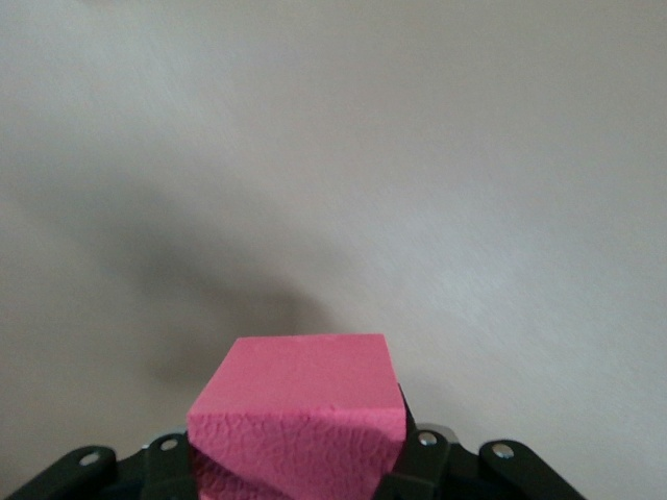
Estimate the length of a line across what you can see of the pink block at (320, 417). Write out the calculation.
Real span: about 6.0 cm
Endpoints: (188, 417), (404, 417)
Span in pixels = 404 - 188 = 216 px
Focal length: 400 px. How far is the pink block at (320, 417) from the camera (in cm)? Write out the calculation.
Distance = focal length * real span / span in pixels = 400 * 6.0 / 216 = 11.1 cm
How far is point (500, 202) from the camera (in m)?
0.245
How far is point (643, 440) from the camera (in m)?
0.245
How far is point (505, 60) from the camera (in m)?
0.245
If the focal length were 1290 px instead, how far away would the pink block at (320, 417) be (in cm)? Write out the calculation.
Distance = focal length * real span / span in pixels = 1290 * 6.0 / 216 = 35.8 cm
